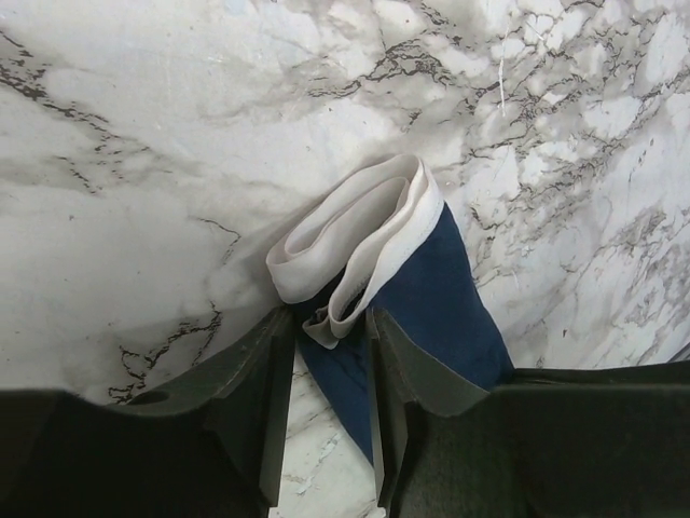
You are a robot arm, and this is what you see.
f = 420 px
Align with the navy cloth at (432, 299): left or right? Right
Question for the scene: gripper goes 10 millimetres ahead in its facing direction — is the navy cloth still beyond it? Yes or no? Yes
